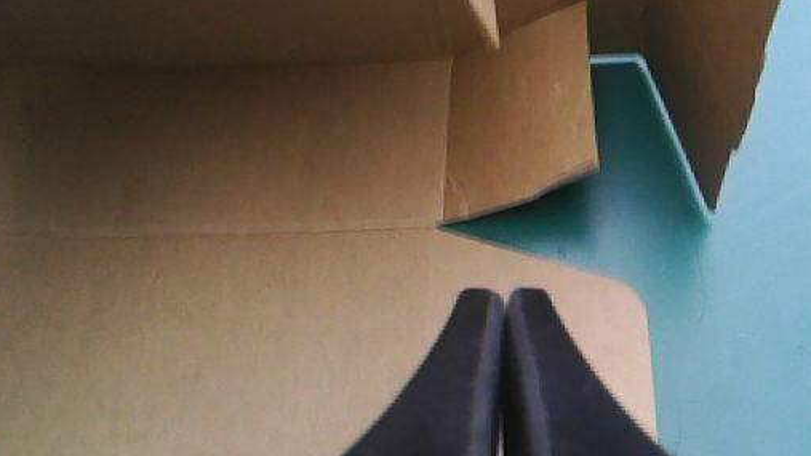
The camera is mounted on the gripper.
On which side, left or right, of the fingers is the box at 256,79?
left
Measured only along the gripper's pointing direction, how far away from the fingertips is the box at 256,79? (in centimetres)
31.3
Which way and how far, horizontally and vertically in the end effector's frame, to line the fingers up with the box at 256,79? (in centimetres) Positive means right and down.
-13.2, 5.0
